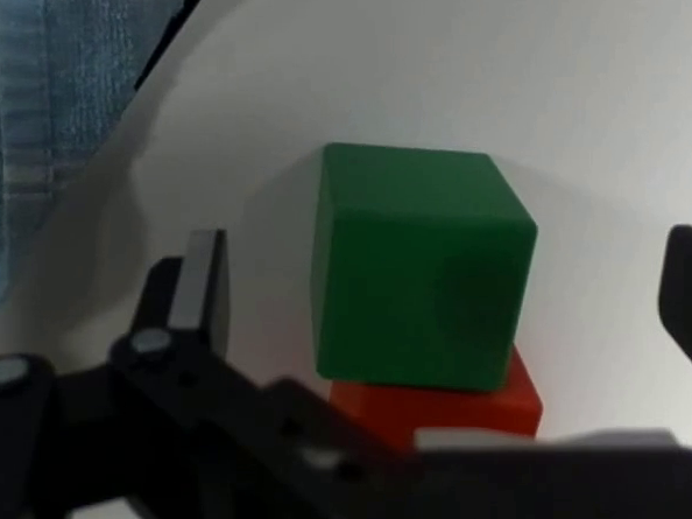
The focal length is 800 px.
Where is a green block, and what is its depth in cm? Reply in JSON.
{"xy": [424, 233], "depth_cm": 19.1}
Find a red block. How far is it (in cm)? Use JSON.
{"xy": [393, 411], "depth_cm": 21.0}
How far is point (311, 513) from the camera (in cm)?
7.9
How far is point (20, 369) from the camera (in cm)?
10.5
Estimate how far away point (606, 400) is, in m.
0.271
